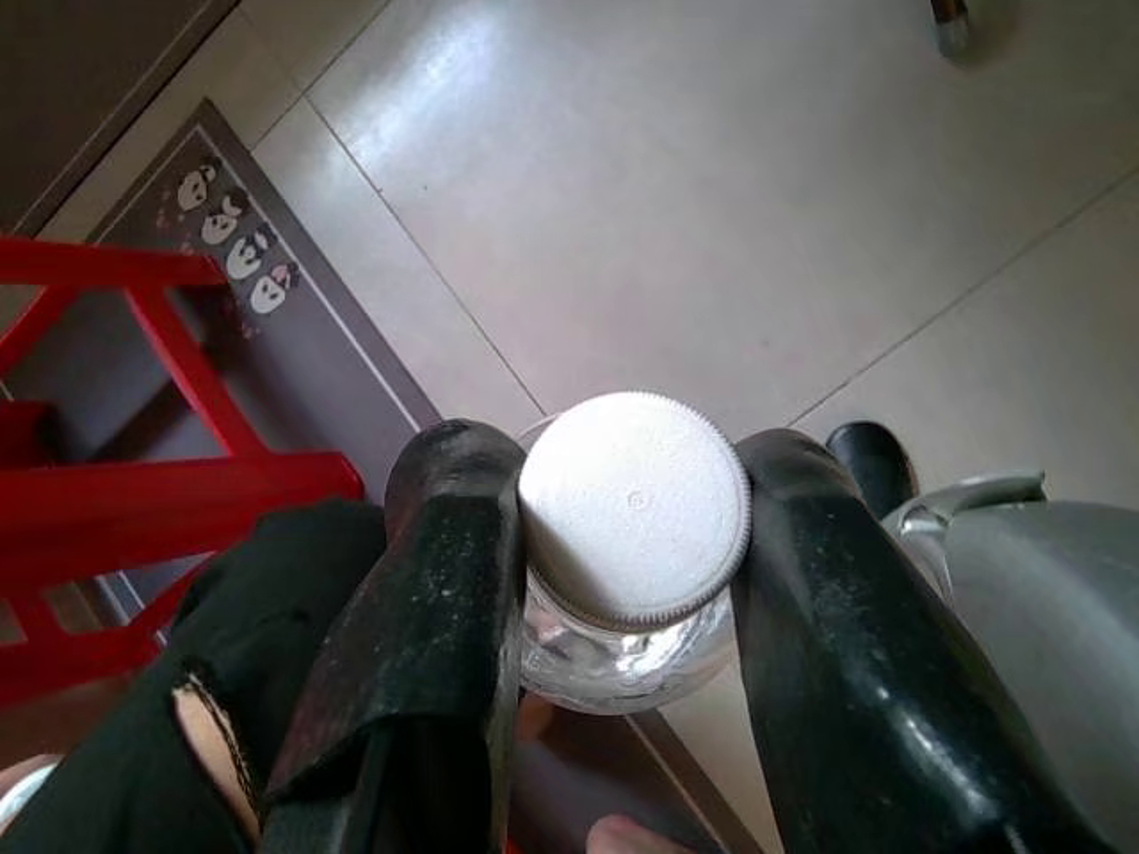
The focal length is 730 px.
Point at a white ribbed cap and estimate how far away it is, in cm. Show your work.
Pixel: (634, 493)
Edge pixels: (618, 393), (656, 627)
Size in pixels = √((656 - 618)² + (627 - 393)²) = 237 px
Physical size ≈ 2.7 cm
Distance from the camera = focal length · physical size / size in pixels = 730 · 2.7 / 237 = 8.3 cm
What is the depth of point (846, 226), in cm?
62.7
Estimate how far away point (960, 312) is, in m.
0.607
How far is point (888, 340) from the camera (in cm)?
62.1
